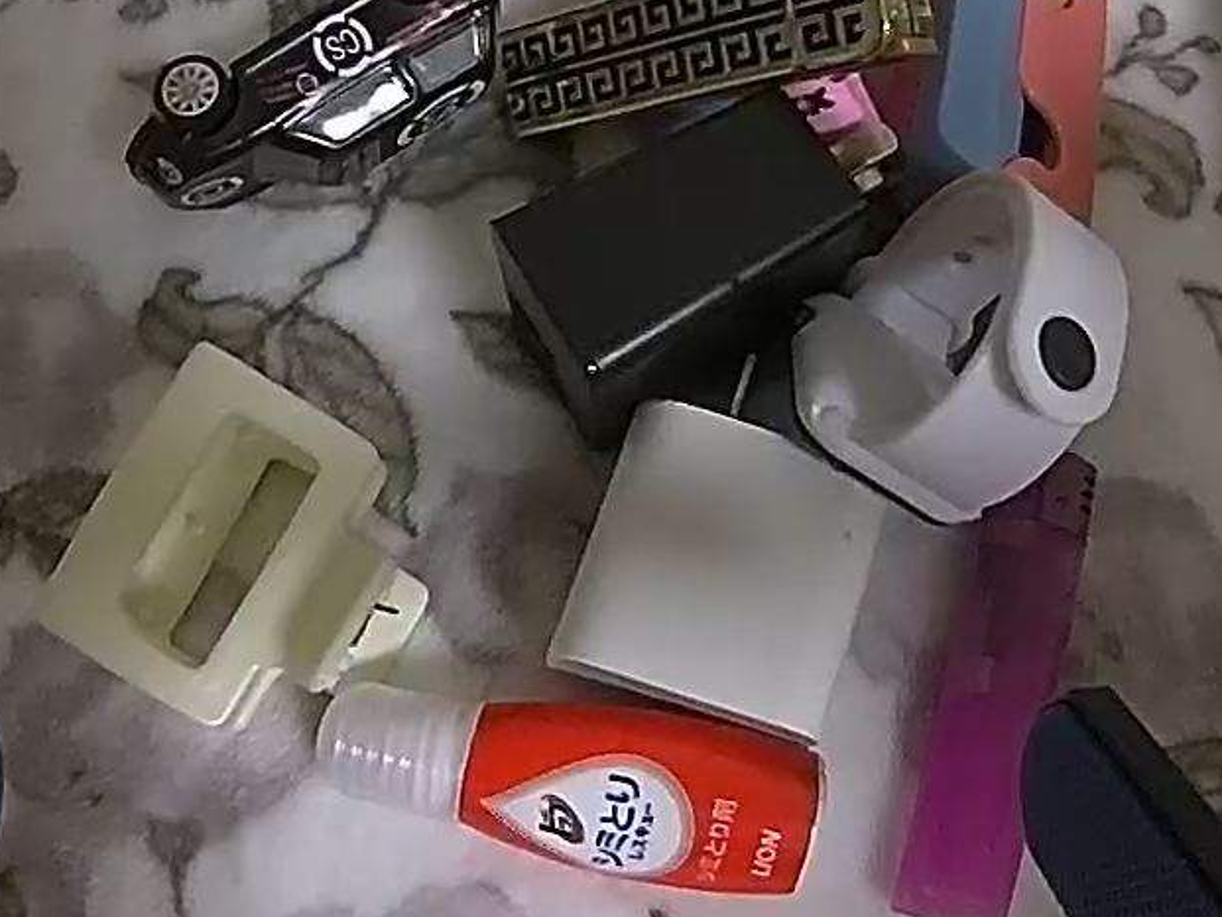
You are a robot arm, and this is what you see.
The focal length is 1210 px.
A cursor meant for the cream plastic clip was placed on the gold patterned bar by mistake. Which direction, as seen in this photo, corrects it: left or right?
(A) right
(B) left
B
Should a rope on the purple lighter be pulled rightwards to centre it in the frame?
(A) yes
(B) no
B
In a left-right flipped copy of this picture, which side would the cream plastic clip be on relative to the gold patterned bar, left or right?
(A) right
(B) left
A
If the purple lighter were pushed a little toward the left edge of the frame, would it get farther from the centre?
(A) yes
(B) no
B
